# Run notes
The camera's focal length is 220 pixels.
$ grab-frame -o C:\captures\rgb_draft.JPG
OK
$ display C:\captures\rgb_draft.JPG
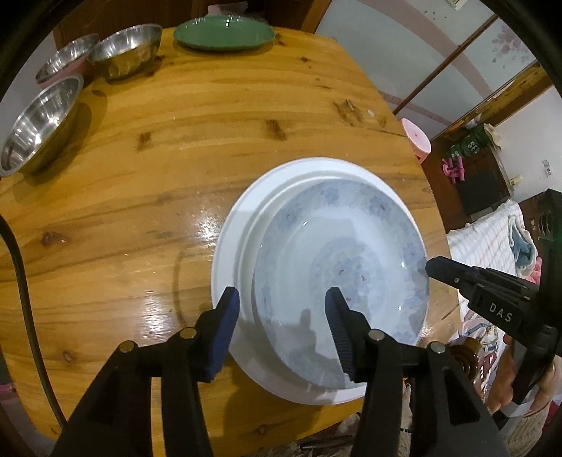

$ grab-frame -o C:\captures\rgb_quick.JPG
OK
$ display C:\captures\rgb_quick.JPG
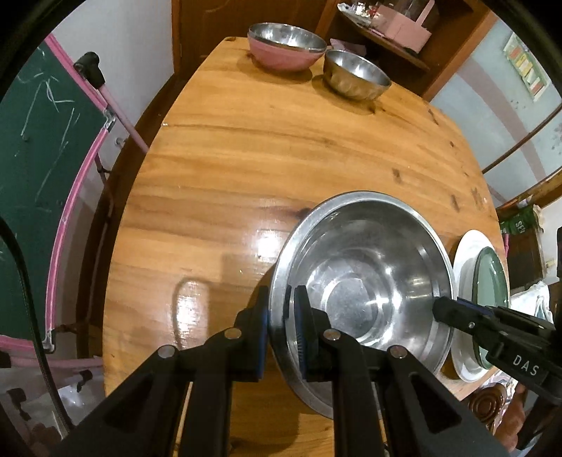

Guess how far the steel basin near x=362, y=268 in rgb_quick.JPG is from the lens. 167 mm
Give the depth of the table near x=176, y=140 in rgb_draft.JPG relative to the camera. 178 mm
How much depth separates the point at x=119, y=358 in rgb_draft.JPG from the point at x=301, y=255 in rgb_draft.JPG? 120 mm
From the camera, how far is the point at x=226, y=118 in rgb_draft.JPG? 199 mm
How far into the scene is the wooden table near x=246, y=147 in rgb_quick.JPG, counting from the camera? 203 mm
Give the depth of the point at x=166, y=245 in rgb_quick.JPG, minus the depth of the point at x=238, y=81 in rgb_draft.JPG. -60 mm
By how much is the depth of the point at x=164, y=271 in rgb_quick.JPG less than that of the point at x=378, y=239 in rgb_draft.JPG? 48 mm
